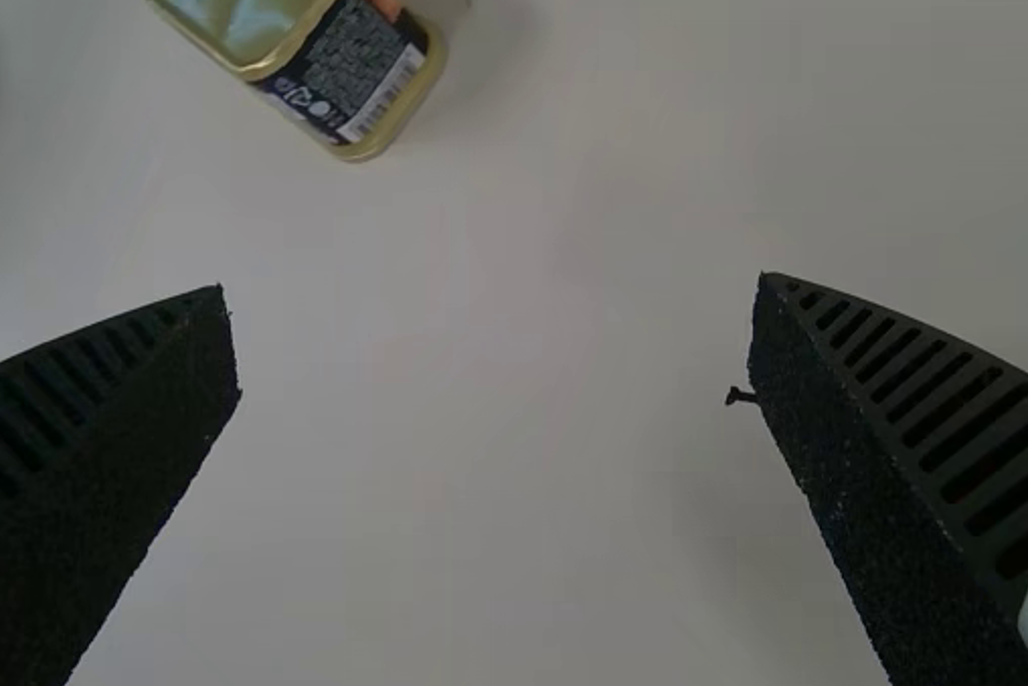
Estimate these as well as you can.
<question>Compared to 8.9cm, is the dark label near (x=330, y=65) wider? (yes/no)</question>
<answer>no</answer>
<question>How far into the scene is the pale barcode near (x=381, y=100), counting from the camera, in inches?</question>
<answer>10.0in</answer>
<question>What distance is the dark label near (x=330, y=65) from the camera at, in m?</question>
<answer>0.234m</answer>
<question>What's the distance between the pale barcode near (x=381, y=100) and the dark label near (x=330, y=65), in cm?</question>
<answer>2.3cm</answer>
